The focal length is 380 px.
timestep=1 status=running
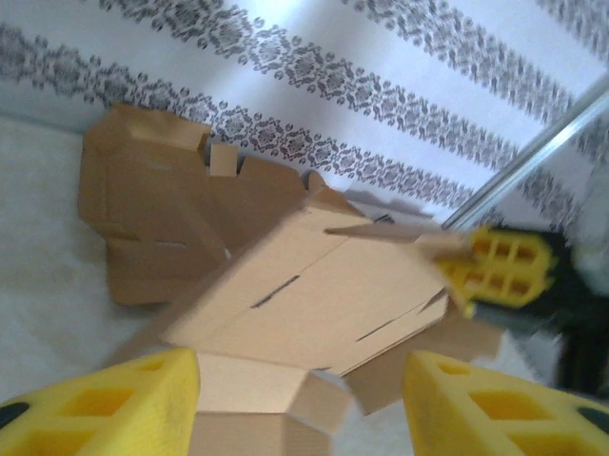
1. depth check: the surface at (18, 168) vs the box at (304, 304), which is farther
The surface at (18, 168)
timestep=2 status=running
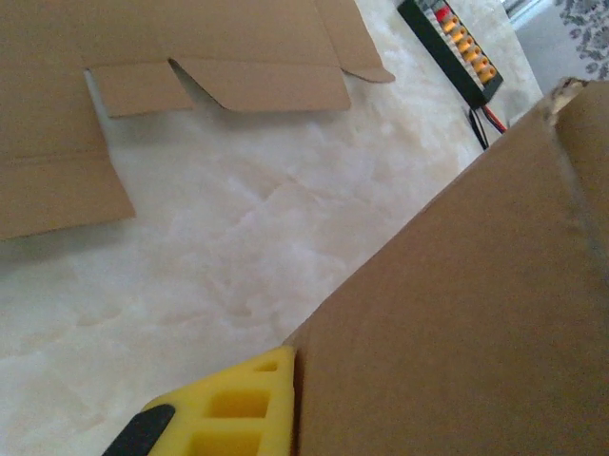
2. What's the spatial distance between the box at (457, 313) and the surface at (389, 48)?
38.0 cm
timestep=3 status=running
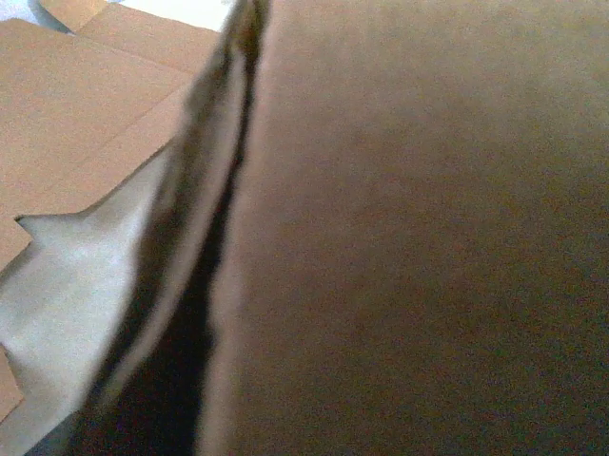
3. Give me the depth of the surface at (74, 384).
16.2 cm
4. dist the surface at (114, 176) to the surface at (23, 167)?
6.5 cm
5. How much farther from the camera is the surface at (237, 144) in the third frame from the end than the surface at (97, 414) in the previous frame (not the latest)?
47.4 cm
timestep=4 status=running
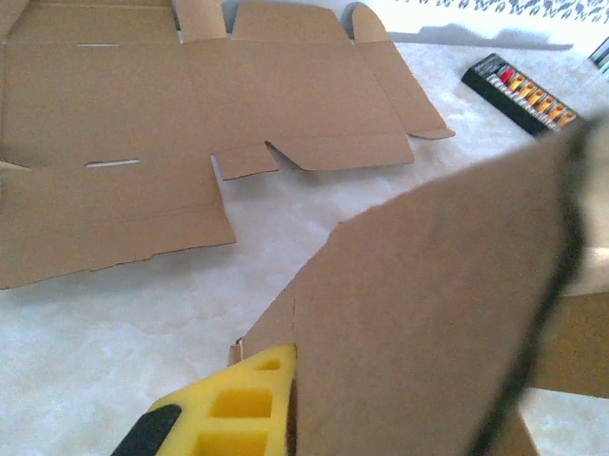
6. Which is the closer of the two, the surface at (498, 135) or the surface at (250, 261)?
The surface at (250, 261)
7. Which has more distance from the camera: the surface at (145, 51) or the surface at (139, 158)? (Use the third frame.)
The surface at (145, 51)
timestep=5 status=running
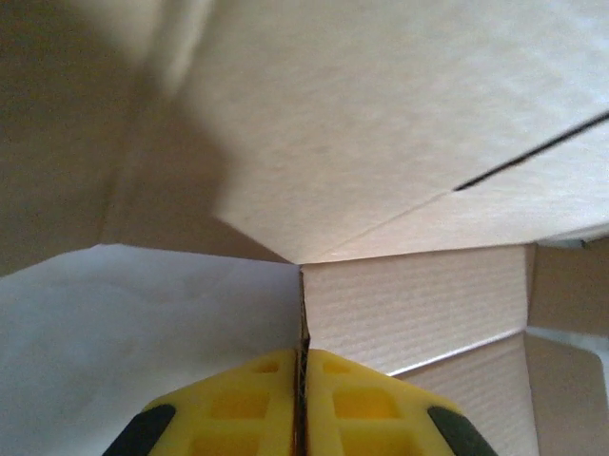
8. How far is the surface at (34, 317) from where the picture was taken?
9.5 cm
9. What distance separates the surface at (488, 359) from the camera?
18.2 cm
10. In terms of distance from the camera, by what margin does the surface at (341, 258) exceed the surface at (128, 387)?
3.4 cm
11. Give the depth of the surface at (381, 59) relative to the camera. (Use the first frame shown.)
58.6 cm
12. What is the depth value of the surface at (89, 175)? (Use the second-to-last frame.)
28.1 cm
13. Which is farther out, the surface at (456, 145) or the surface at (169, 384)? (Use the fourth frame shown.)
The surface at (456, 145)
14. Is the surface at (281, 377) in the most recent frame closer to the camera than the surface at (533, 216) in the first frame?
Yes
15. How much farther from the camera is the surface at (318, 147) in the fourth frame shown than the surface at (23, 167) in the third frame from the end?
10.6 cm
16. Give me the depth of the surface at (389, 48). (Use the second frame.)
37.1 cm
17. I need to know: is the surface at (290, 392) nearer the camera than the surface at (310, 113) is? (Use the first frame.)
Yes
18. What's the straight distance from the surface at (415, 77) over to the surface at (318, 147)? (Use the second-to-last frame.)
18.7 cm
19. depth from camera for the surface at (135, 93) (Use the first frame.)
53.3 cm
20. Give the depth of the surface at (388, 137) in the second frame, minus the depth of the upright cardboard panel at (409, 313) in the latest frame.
17.3 cm
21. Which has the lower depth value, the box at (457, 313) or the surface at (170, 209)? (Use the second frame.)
The box at (457, 313)
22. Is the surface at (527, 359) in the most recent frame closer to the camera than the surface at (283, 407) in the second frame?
No
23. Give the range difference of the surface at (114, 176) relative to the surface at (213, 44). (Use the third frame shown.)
-6.6 cm
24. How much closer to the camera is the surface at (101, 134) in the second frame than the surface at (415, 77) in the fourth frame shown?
23.8 cm
